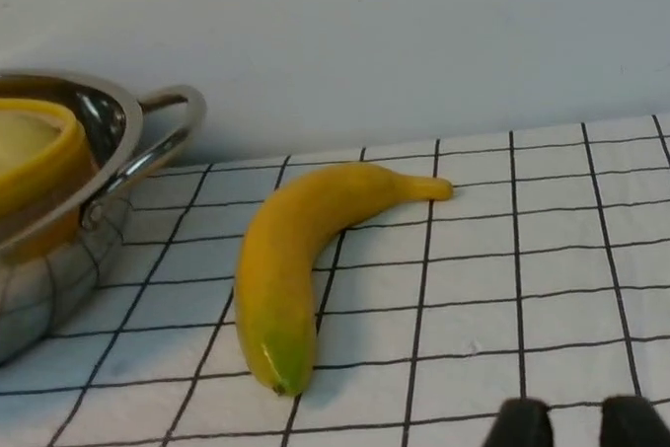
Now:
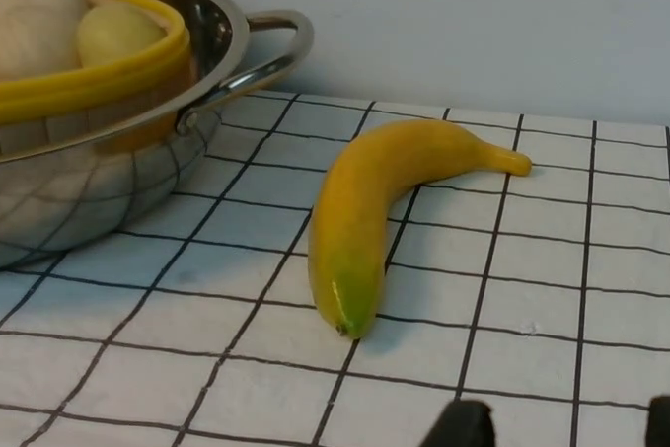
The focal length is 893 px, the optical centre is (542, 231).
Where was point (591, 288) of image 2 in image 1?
[526, 297]
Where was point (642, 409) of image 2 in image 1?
[591, 405]
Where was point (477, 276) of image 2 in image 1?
[412, 308]
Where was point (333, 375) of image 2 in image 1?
[277, 436]
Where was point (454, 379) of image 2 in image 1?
[400, 415]
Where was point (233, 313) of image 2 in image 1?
[171, 394]
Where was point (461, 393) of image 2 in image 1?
[408, 427]
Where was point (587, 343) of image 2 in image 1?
[528, 352]
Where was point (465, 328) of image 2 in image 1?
[405, 362]
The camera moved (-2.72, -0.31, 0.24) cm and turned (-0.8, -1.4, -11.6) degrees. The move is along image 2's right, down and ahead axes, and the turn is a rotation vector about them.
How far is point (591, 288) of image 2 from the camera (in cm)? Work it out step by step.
Same point in image 1: (526, 297)
Lens distortion: small
Without the rotation = (526, 297) rotated by (0.8, 1.4, 11.6) degrees = (536, 282)
Disparity in x = 536 − 591 = -55 px
Pixels from centre = 536 − 542 = -6 px
Depth = (focal length × move right − pixels from centre × move ahead) / disparity = (893 × (-2.72) − (-6) × 0.24) / (-55) = (-2428.96 − (-1.44)) / (-55) = -2427.52 / (-55) = 44.1 cm
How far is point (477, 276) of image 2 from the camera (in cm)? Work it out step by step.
Same point in image 1: (412, 308)
Lens distortion: small
Without the rotation = (412, 308) rotated by (0.8, 1.4, 11.6) degrees = (423, 270)
Disparity in x = 423 − 477 = -54 px
Pixels from centre = 423 − 542 = -119 px
Depth = (focal length × move right − pixels from centre × move ahead) / disparity = (893 × (-2.72) − (-119) × 0.24) / (-54) = (-2428.96 − (-28.56)) / (-54) = -2400.4 / (-54) = 44.5 cm
